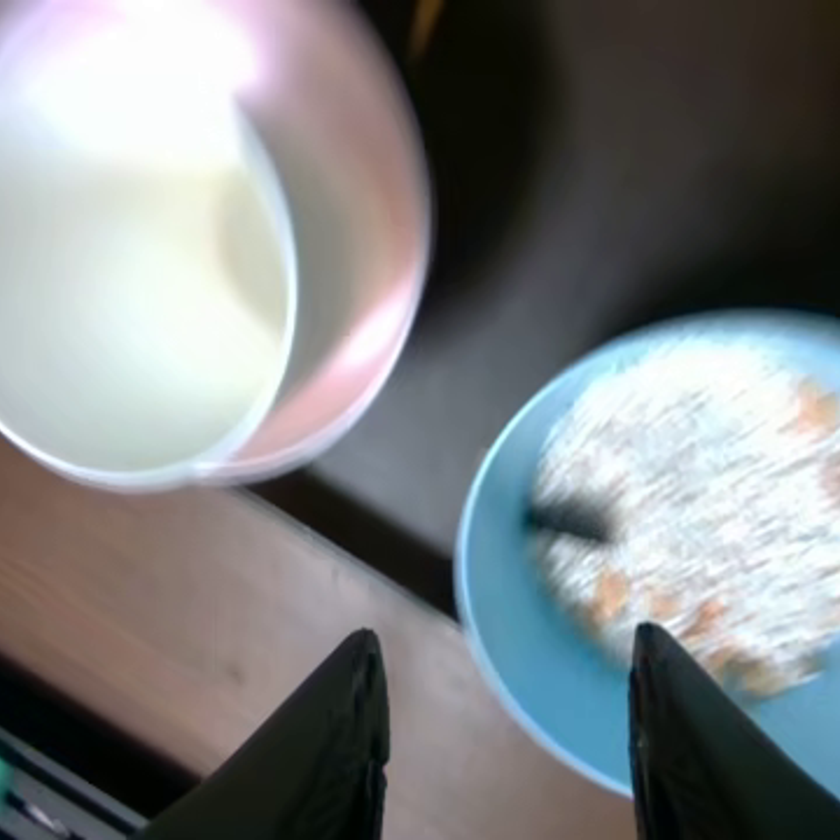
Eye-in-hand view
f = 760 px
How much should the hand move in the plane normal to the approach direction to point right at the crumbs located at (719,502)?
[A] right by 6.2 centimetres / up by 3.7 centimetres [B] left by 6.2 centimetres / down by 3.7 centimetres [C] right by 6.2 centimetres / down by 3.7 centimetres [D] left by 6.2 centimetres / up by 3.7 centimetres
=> [C]
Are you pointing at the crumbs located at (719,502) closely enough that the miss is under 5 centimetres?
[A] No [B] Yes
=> [A]
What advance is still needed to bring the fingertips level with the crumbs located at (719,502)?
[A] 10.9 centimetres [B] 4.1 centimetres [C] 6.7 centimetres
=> [A]
